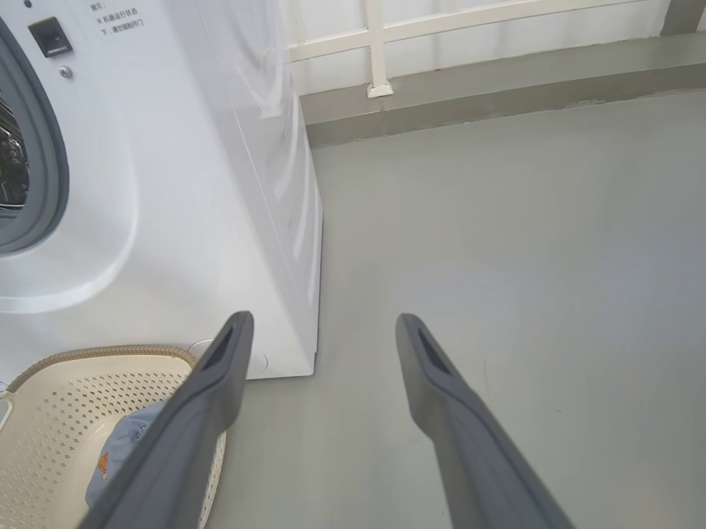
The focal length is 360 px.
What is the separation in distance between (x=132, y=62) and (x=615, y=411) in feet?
1.88

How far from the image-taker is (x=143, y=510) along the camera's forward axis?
0.04 m

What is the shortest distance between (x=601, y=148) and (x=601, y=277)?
37.7 centimetres

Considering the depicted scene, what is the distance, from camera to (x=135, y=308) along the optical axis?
14.93 inches

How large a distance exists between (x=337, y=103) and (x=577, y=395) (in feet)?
2.81

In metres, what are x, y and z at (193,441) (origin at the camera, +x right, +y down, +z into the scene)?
(-0.026, 0.029, 0.057)

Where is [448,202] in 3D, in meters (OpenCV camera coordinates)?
(0.188, -0.123, 0.740)

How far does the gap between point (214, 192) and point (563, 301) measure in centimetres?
50.1

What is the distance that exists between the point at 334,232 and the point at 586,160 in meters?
0.53

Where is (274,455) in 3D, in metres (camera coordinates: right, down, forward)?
(-0.099, 0.243, 0.445)

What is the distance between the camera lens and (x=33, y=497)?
1.322 feet

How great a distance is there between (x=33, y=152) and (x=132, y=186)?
0.09 metres

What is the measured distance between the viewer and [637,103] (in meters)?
0.90

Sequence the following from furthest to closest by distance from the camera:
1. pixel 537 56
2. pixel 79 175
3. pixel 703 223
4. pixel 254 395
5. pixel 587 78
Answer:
pixel 537 56 → pixel 587 78 → pixel 703 223 → pixel 254 395 → pixel 79 175

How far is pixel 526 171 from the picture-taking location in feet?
2.53

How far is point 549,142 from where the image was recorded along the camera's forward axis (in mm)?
832

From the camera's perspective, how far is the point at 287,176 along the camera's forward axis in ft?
1.50

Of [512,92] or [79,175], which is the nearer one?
[79,175]

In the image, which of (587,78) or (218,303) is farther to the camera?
(587,78)

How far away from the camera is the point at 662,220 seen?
62.4cm

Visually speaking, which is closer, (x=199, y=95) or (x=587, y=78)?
(x=199, y=95)

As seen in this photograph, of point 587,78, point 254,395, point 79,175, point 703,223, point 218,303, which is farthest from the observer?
point 587,78

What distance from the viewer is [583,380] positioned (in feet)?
1.51
